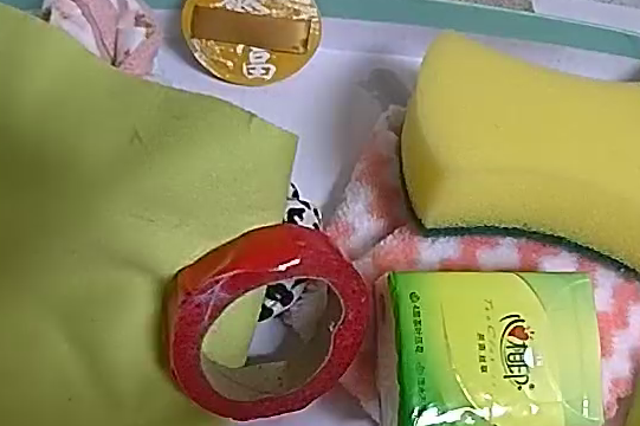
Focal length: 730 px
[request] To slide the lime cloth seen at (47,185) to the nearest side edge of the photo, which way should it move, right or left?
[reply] left
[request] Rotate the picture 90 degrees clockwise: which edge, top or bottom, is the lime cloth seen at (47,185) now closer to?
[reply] top
